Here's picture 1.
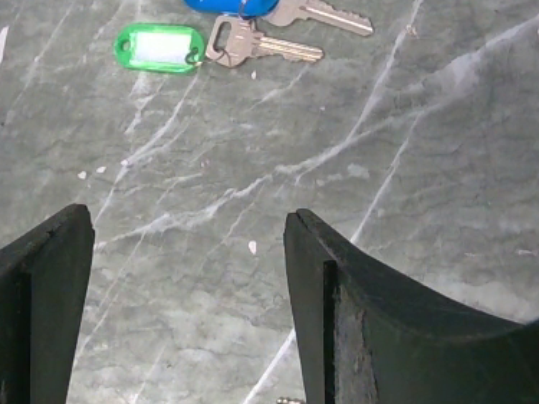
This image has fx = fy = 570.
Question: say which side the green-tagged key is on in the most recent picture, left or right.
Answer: left

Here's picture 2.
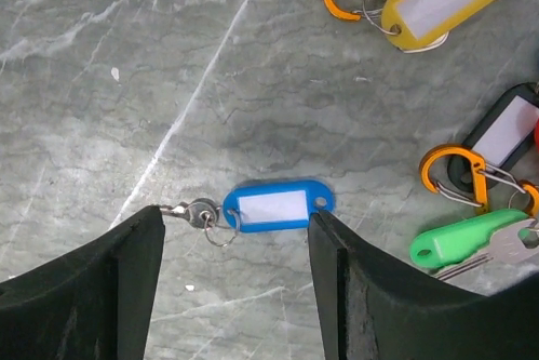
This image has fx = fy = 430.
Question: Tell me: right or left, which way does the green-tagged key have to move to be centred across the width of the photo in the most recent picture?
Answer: left

